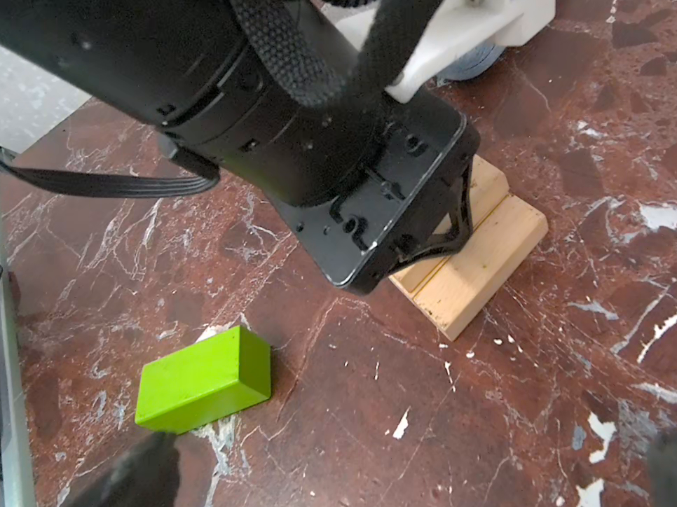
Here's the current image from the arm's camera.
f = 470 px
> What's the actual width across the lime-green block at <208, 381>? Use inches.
1.5 inches
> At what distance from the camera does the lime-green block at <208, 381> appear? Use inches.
9.3 inches
